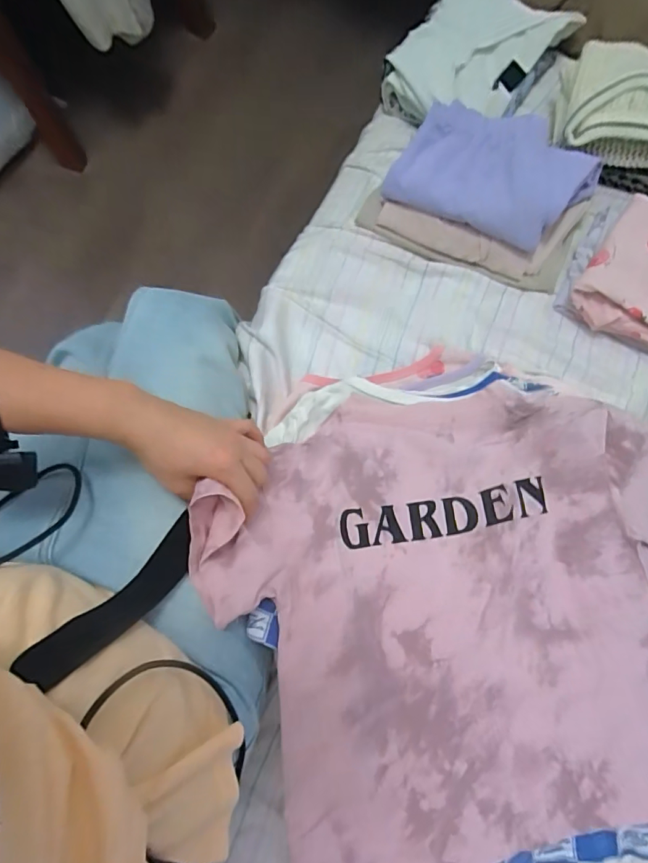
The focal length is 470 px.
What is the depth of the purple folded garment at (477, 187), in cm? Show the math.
Edges: (418, 131), (591, 195)
Real span ≈ 21.5 cm
Apparent span = √((591 − 418)² + (195 − 131)²) = 184 px
Distance = focal length × real span ÷ apparent span = 470 × 21.5 ÷ 184 = 54.9 cm
